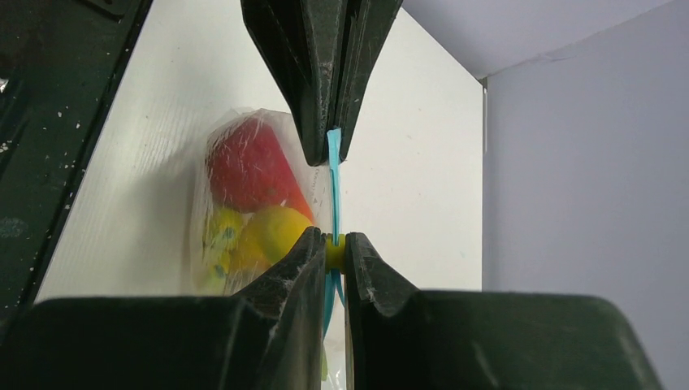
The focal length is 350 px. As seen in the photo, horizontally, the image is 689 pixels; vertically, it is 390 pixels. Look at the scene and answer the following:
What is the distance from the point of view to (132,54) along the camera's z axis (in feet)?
1.131

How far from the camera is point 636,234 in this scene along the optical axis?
0.589 m

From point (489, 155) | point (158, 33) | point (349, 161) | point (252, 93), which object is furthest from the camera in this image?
point (489, 155)

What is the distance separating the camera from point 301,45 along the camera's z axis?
137 millimetres

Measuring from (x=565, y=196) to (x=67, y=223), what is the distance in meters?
0.787

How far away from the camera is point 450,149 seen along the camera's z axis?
2.388 ft

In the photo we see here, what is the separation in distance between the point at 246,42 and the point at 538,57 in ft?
2.352

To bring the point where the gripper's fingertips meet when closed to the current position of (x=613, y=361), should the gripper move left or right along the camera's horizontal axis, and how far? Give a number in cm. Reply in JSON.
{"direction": "right", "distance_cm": 2.6}

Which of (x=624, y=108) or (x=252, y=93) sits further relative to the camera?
(x=624, y=108)

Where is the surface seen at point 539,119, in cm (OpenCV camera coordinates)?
(44.4, -16.7, 78.0)

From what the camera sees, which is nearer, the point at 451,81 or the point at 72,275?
the point at 72,275

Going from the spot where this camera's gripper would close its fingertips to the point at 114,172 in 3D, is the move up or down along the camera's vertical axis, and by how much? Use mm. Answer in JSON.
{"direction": "up", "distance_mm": 37}

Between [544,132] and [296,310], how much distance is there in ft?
2.779

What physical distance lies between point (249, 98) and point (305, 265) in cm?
36.8

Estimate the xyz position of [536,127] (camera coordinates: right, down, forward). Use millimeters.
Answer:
(437, -147, 780)

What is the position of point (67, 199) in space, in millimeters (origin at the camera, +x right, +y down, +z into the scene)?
(-232, 5, 293)

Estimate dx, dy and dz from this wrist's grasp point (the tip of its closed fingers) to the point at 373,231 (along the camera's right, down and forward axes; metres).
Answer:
(0.051, 0.039, 0.385)

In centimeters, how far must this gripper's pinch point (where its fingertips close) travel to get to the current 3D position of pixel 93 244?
26.2

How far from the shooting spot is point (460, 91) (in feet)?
2.619

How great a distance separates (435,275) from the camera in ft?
2.044

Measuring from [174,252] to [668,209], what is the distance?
0.737m

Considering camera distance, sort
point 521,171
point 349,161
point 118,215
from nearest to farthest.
point 118,215, point 349,161, point 521,171

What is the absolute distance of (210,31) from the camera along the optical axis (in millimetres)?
405

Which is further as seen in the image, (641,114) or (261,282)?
(641,114)

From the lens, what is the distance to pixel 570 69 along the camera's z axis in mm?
758

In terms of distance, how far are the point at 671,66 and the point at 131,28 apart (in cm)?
85.1

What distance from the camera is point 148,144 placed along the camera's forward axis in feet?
1.122
